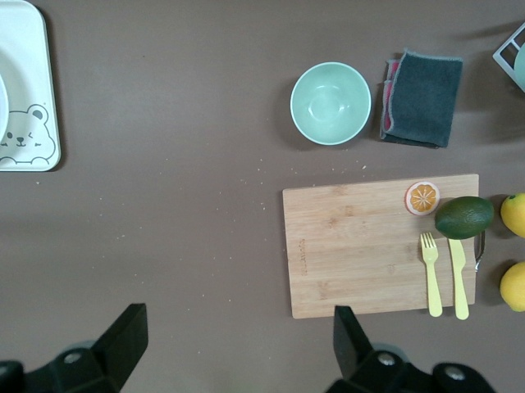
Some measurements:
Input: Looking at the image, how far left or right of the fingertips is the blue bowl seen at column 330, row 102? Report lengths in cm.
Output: 12.1cm to the right.
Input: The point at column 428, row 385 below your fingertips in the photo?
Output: Yes.
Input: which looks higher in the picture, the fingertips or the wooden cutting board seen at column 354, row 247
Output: The wooden cutting board seen at column 354, row 247.
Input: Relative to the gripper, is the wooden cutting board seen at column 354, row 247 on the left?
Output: No.
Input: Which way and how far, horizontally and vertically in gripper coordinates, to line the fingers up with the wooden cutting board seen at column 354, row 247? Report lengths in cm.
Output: 17.1cm to the right, 7.1cm down.
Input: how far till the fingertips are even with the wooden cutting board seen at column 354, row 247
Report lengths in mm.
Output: About 379mm.
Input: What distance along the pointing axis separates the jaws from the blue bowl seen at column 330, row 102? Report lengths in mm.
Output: About 366mm.
